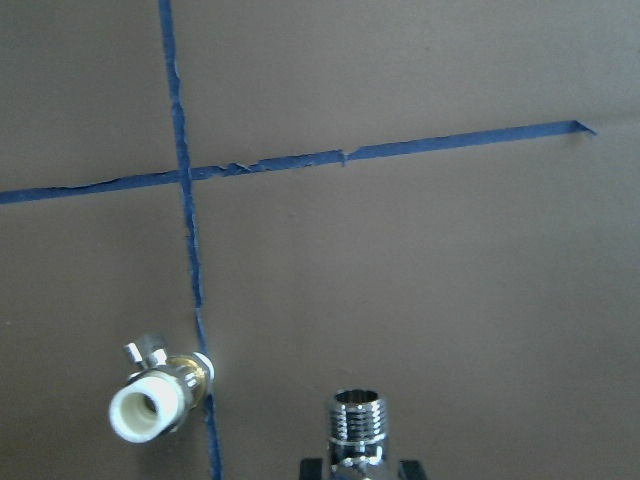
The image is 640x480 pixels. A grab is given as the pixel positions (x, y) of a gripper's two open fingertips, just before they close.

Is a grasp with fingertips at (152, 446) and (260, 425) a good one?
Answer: No

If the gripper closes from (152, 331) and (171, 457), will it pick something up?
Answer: Yes

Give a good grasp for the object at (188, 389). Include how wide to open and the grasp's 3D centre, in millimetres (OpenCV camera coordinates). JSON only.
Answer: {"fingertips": [[102, 408], [218, 369]], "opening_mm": 80, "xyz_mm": [-104, 97, 298]}

